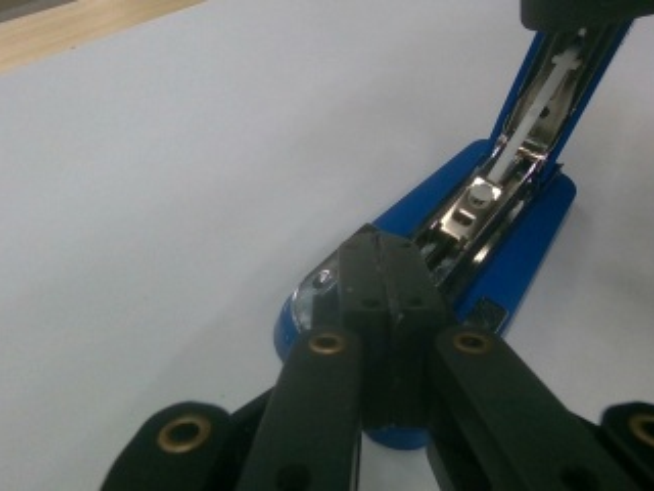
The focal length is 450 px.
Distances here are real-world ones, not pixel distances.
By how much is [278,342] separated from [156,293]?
1.77 inches

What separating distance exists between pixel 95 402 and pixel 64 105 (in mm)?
147

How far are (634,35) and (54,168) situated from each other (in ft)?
1.207

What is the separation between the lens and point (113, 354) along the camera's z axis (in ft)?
0.424

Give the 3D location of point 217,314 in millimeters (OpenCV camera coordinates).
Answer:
(-34, 22, 141)

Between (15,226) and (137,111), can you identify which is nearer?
(15,226)

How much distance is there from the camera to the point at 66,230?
0.157 m

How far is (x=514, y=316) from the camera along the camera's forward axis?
0.144 metres

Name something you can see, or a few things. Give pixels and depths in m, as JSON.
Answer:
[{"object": "blue stapler", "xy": [495, 219], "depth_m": 0.139}]

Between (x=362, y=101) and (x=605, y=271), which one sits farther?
(x=362, y=101)

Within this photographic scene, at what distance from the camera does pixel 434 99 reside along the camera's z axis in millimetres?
232

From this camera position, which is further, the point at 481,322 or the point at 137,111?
the point at 137,111

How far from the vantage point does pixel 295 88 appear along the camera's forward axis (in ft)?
0.747

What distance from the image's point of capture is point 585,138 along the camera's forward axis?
0.220 meters

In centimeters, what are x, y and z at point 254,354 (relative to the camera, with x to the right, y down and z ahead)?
(-2.2, 3.3, 13.2)

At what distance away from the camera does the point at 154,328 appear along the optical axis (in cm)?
13.5

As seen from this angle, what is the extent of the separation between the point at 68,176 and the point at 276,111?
0.094 meters

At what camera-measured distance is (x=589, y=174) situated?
201mm
